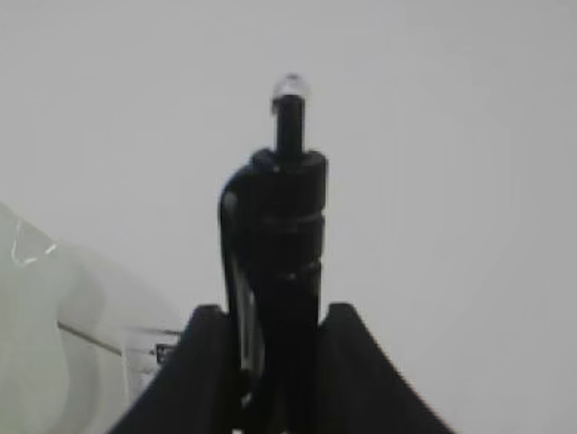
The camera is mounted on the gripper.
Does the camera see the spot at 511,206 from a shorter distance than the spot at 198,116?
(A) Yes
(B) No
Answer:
A
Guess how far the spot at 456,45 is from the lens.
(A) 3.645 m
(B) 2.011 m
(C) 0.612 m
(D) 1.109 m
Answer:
C
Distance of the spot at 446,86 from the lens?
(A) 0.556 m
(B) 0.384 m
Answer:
A
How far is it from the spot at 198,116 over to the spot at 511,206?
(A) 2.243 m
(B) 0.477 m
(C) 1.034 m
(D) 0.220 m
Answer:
D
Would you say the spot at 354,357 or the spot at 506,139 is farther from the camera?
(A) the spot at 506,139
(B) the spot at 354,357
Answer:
A
